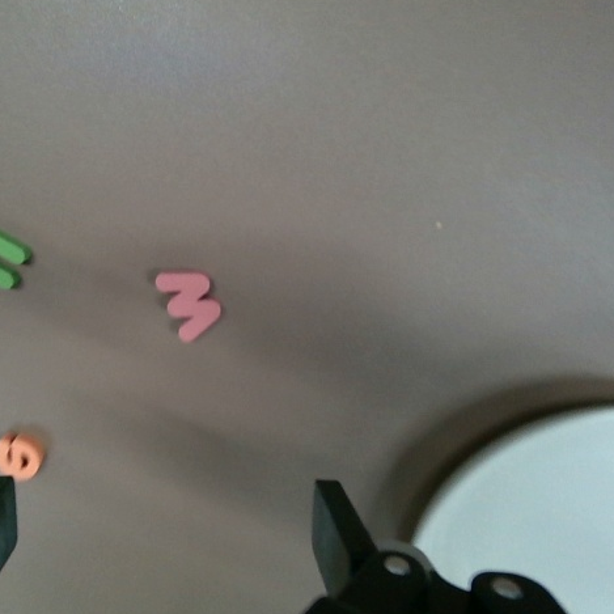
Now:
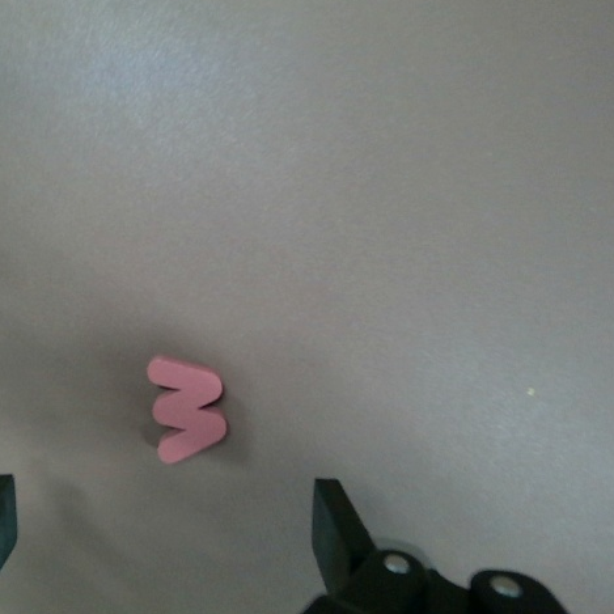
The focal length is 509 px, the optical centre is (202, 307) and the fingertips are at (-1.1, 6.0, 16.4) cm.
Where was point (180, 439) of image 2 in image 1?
[190, 324]
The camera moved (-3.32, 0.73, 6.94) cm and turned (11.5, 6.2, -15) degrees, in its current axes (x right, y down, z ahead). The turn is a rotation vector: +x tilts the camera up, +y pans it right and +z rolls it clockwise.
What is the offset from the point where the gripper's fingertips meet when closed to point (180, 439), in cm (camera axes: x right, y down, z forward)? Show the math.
Same point in image 1: (190, 324)
Lens distortion: small
With the camera's turn undone = (190, 324) rotated by (-11.5, -6.2, 15) degrees = (116, 417)
Parallax in x = 116 - 180 = -64 px
Pixels from centre = 116 - 202 = -86 px
Depth = (focal length * move right - pixels from centre * move ahead) / parallax = (509 * (-3.32) - (-86) * 6.94) / (-64) = (-1689.88 - (-596.84)) / (-64) = -1093.04 / (-64) = 17.1 cm
Right of the camera = (x - centre x) * depth / focal length = (180 - 202) * 17.1 / 509 = -0.7 cm
Down from the camera = (y - centre y) * depth / focal length = (439 - 307) * 17.1 / 509 = 4.4 cm
From the fingertips = (right, down, depth) - fingertips = (-0.7, 4.4, 17.1) - (-1.1, 6.0, 16.4) = (0.4, -1.6, 0.7) cm
Between the fingers? maybe
